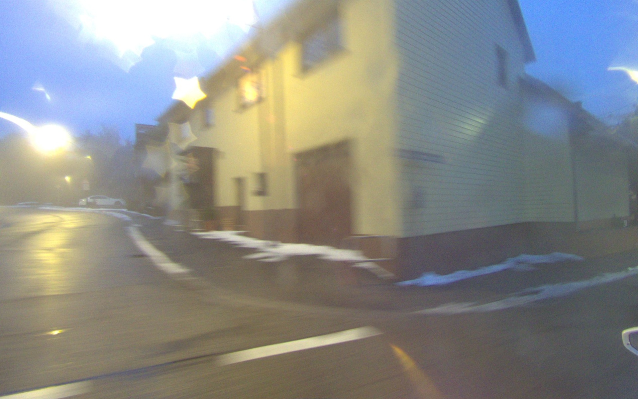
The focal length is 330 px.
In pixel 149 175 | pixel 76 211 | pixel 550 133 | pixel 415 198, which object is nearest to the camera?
pixel 415 198

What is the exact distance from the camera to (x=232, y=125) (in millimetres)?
11728

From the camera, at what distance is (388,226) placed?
6.42 meters

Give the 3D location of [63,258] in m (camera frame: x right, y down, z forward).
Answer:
(-6.27, 1.33, 7.97)

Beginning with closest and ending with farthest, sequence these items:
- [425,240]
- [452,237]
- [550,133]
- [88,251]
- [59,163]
[425,240] < [452,237] < [88,251] < [550,133] < [59,163]

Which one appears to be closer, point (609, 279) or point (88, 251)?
point (609, 279)

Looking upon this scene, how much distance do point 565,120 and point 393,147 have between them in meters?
7.62

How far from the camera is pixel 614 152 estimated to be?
14.0 m

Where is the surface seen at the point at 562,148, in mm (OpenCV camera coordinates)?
(7507, -1615, 10206)

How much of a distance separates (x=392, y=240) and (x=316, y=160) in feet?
10.4

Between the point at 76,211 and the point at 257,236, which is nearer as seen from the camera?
the point at 257,236

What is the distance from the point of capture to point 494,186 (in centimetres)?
935

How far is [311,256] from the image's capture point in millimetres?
7432

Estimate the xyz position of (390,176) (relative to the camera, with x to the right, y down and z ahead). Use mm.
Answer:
(1337, -467, 6348)

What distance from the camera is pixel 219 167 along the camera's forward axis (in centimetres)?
1275

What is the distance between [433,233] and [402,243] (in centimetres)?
115

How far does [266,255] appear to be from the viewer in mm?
7872

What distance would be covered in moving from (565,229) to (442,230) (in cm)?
565

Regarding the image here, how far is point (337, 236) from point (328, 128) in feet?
8.05

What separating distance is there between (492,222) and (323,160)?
5.14 meters

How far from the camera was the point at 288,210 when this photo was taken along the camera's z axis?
9041 mm

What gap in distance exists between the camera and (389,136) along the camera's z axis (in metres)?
6.39

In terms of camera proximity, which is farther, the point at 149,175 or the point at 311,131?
the point at 149,175
